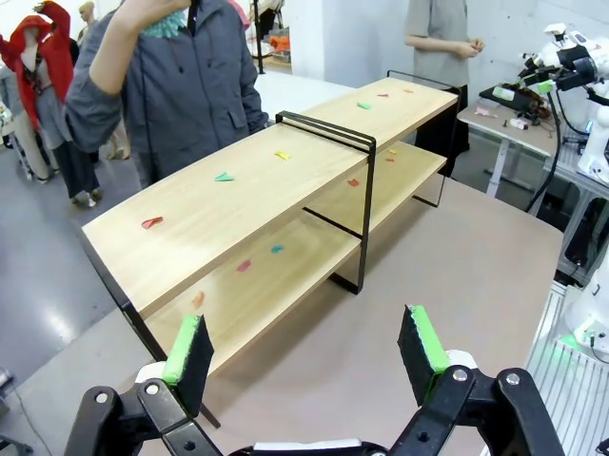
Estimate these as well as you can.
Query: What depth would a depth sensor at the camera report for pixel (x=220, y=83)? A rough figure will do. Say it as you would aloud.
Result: seventy-five centimetres
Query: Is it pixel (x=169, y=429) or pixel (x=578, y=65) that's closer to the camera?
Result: pixel (x=169, y=429)
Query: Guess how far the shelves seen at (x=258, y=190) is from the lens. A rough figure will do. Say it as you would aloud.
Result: forty-five centimetres
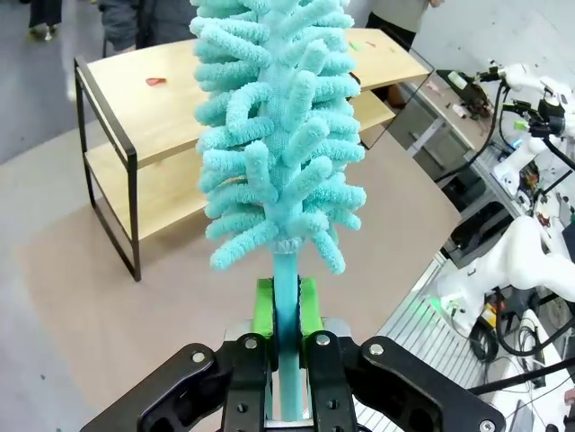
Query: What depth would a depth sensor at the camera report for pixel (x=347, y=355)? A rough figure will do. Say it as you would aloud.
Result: ten centimetres
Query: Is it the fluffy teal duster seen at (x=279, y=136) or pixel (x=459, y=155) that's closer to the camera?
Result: the fluffy teal duster seen at (x=279, y=136)
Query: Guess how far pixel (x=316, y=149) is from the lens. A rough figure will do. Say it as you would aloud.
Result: eleven centimetres
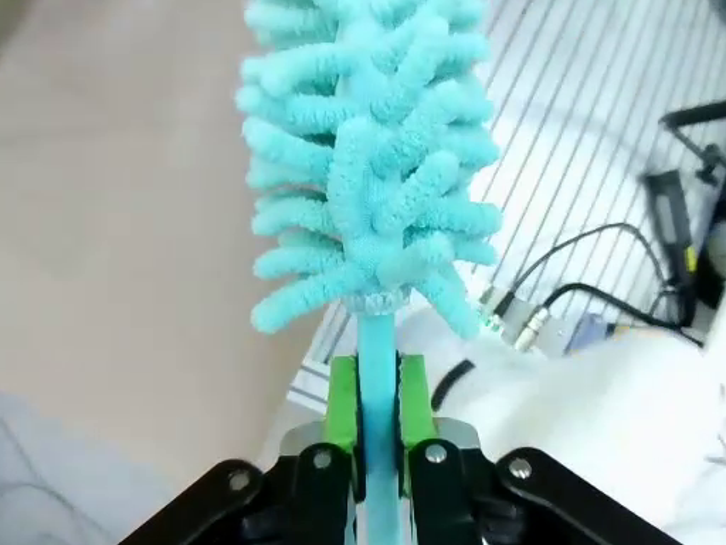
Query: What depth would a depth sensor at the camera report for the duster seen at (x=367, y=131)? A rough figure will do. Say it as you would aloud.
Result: ten centimetres
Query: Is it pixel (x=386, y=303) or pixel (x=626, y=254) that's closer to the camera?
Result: pixel (x=386, y=303)
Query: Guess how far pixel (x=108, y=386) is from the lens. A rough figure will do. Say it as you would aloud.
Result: forty-four centimetres
